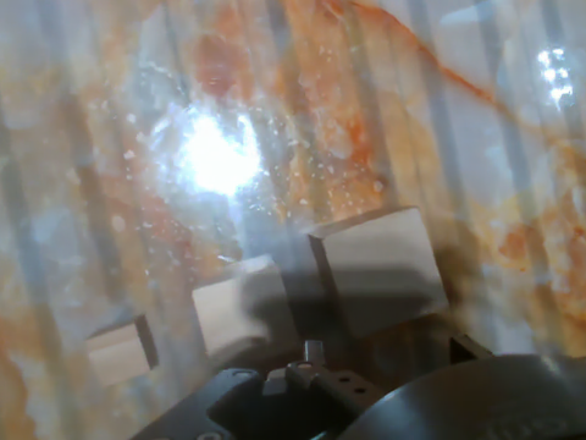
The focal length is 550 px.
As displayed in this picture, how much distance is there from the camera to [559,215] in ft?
1.227

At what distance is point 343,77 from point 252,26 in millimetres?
67

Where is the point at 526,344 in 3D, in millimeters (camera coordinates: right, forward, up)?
(157, 372, -83)

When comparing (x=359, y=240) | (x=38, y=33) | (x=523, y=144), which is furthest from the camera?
(x=523, y=144)

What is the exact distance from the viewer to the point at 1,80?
1.103 feet

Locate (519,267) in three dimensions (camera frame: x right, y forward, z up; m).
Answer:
(0.152, 0.371, -0.032)

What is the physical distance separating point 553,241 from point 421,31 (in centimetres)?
16.6

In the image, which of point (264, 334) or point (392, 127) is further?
point (392, 127)

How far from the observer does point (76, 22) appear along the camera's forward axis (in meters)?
0.340

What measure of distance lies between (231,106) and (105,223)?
107 millimetres

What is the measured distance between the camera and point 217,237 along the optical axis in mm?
350

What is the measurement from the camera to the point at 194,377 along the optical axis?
349 millimetres

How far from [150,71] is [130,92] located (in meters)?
0.018

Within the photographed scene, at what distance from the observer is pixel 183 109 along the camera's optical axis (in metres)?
0.347

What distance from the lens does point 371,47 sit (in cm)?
35.9

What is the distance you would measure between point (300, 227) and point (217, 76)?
109mm

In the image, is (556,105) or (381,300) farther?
(556,105)

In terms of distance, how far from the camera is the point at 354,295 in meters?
0.299

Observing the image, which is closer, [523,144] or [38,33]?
[38,33]

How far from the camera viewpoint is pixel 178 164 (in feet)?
1.140

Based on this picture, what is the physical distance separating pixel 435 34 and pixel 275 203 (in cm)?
15.3

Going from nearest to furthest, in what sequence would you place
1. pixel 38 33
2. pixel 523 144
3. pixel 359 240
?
1. pixel 359 240
2. pixel 38 33
3. pixel 523 144

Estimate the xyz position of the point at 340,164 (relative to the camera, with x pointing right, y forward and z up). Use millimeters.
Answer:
(31, 358, 36)
